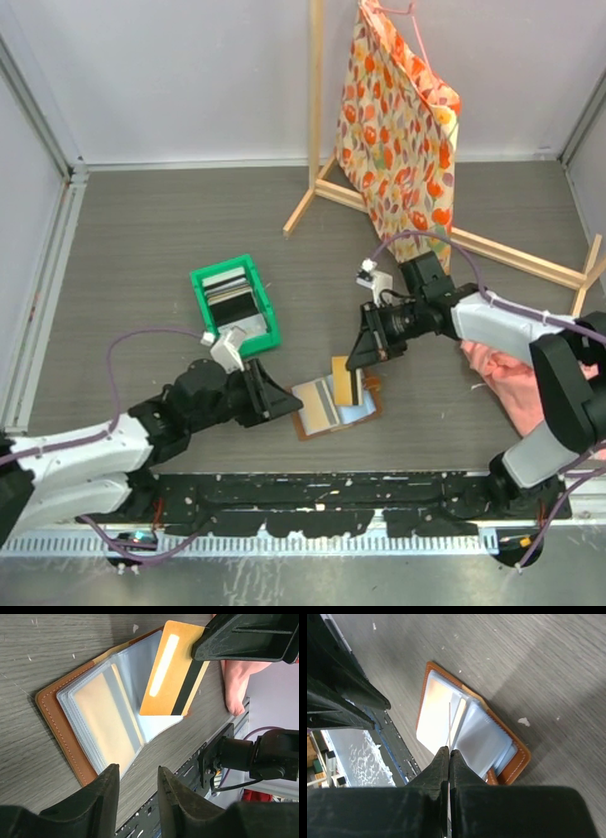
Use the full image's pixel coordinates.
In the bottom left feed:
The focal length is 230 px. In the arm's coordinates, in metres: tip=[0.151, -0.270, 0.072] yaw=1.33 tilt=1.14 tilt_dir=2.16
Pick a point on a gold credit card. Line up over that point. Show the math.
Gold credit card: pixel (170, 672)
Spot straight below the gripper: (83, 760)
Error right in the picture ~ 0.058 m
Error up in the picture ~ 0.070 m
Picture right, in the arm's axes = (cos(yaw), sin(yaw)) = (cos(1.33), sin(1.33)) = (0.238, 0.971)
Picture up, in the arm's axes = (-sin(yaw), cos(yaw)) = (-0.971, 0.238)
Move = error right * picture right + error up * picture up = 0.058 * (0.238, 0.971) + 0.070 * (-0.971, 0.238) = (-0.054, 0.073) m
New position = tip + move = (0.151, -0.270) + (-0.054, 0.073) = (0.097, -0.197) m
Distance to move = sqrt((-0.054)**2 + 0.073**2) = 0.091 m
Lined up before the move (within 0.02 m)? 0.091 >= 0.02, so no
